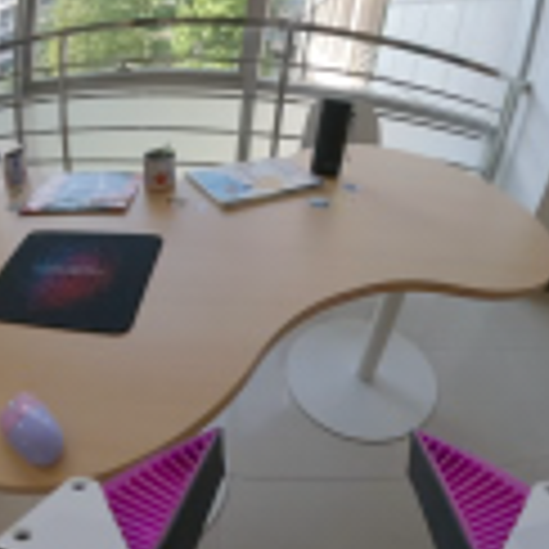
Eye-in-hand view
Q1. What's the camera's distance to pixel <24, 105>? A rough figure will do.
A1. Around 77 in.

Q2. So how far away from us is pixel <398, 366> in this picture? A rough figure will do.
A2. Around 57 in.

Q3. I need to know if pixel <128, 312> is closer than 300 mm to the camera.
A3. No.

